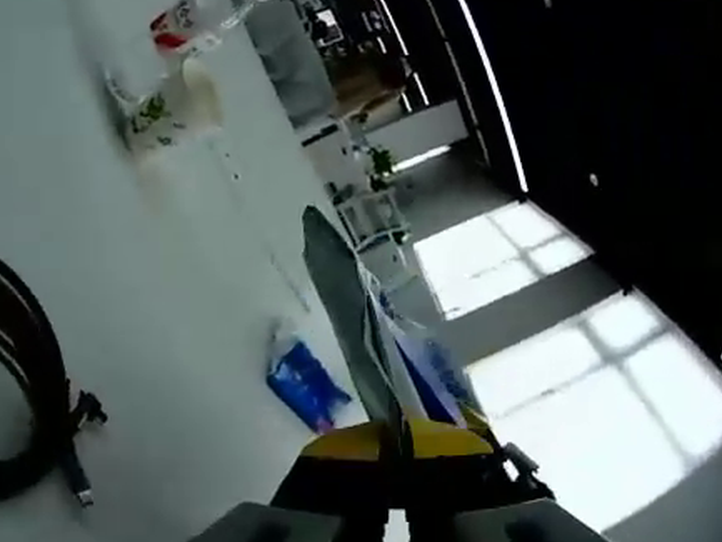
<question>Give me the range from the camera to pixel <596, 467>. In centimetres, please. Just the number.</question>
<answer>168.2</answer>
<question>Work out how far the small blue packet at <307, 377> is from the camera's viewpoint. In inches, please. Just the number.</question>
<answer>15.7</answer>
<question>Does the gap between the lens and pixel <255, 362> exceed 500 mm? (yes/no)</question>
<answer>No.</answer>
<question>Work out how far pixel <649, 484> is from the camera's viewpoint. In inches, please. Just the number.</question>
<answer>53.5</answer>
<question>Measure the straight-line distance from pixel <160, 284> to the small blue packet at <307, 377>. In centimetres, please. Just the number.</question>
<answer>21.2</answer>
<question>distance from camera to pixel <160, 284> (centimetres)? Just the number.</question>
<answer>24.8</answer>
